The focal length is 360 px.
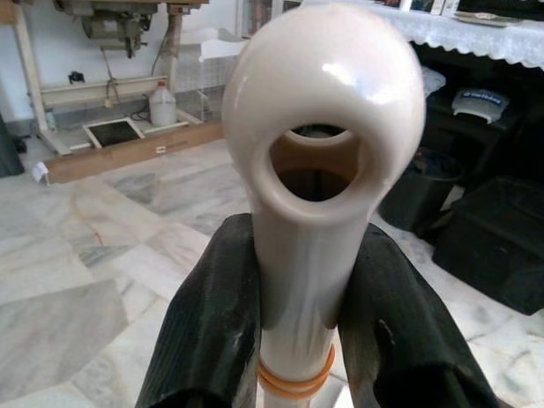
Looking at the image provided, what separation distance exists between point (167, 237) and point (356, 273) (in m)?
1.266

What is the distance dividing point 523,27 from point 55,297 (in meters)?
1.700

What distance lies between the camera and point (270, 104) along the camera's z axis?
59mm

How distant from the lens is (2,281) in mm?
1037

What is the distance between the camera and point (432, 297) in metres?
0.068

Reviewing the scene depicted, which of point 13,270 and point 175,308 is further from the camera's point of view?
point 13,270

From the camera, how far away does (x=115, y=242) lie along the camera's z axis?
1222 millimetres

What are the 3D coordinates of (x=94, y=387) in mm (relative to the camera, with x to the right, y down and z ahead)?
(-414, 428, 830)

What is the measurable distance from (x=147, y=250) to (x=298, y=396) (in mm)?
1190

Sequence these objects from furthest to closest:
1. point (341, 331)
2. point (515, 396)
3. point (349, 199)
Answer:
1. point (515, 396)
2. point (341, 331)
3. point (349, 199)

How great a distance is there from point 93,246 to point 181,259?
0.997 ft

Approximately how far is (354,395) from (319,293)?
2.4 cm

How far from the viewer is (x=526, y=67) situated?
124.6cm

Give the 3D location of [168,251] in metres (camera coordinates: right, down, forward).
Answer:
(-0.351, 0.162, 1.216)

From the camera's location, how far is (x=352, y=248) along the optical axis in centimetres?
6.7

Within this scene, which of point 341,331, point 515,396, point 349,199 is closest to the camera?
point 349,199

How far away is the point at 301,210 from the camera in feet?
0.196

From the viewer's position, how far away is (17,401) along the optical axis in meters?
0.796

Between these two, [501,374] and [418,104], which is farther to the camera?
[501,374]

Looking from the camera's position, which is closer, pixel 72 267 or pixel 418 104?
pixel 418 104

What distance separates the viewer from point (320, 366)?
0.098m

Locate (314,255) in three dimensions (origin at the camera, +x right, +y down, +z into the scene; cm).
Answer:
(0.8, 0.9, 6.5)

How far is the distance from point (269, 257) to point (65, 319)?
3.573 feet
